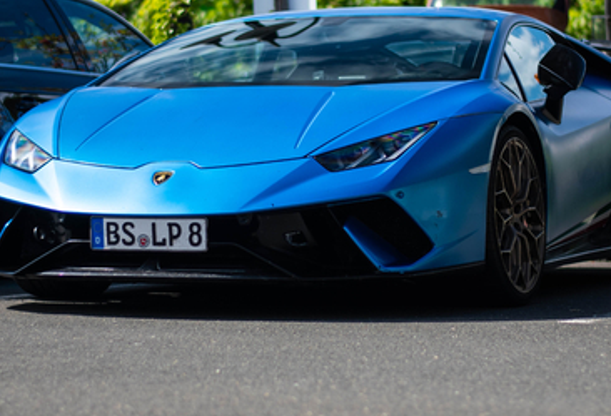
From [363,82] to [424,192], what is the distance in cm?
76

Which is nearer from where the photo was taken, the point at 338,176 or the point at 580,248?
the point at 338,176

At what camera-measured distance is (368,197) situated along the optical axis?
188 inches

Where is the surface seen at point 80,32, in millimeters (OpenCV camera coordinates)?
(-1253, -978, 7727)

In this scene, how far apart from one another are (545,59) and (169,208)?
2.00 metres

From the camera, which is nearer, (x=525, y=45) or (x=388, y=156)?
(x=388, y=156)

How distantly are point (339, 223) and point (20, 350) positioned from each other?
45.6 inches

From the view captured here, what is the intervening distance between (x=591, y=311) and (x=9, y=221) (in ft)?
7.46

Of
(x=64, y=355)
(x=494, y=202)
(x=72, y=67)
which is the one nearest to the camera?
(x=64, y=355)

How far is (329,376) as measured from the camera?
387 centimetres

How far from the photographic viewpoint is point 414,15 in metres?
6.16

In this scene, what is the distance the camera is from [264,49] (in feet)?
19.9

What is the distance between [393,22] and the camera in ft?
19.9

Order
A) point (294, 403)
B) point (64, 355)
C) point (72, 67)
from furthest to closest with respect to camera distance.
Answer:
point (72, 67), point (64, 355), point (294, 403)

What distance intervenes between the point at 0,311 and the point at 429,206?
5.79ft

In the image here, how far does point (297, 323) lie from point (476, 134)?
3.14 ft

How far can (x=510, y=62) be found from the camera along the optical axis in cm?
583

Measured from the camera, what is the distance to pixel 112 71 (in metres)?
6.11

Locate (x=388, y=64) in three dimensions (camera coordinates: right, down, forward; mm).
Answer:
(339, -589, 5666)

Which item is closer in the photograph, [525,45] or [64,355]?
[64,355]

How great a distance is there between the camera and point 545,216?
18.5ft

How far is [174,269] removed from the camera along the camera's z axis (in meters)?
4.90

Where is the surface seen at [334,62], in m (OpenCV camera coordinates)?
(0.12, -0.61, 5.77)
